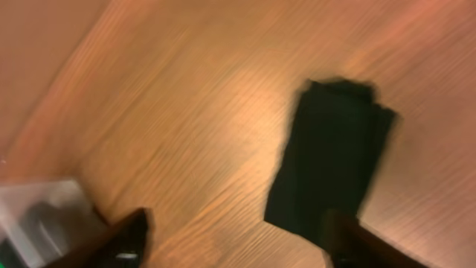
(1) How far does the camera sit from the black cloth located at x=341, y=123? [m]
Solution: Around 0.309 m.
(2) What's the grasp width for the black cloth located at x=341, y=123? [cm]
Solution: Around 11.1 cm.
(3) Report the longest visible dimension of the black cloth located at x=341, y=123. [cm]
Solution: Around 21.5 cm.
